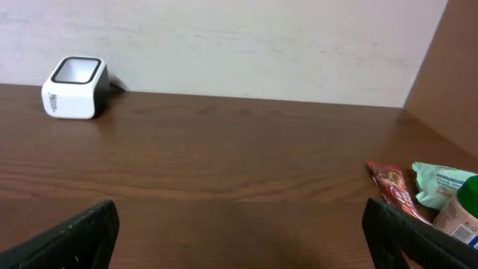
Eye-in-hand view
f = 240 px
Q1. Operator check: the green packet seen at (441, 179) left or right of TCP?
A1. Right.

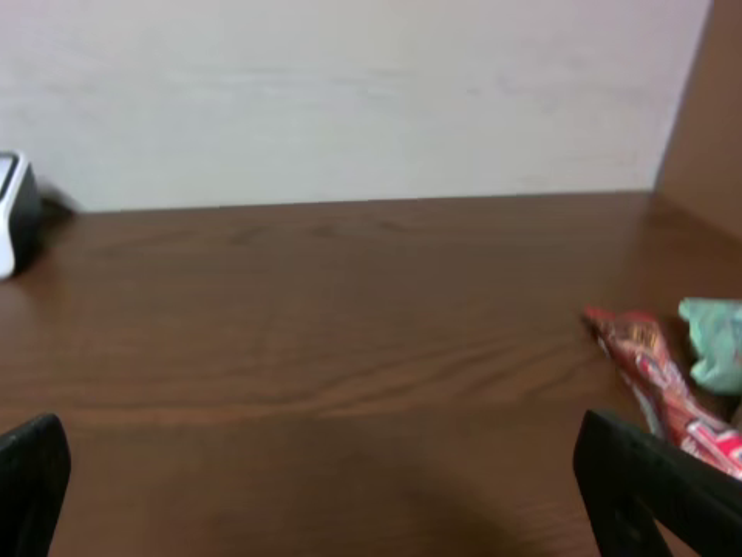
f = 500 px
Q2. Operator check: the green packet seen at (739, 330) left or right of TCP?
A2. Right.

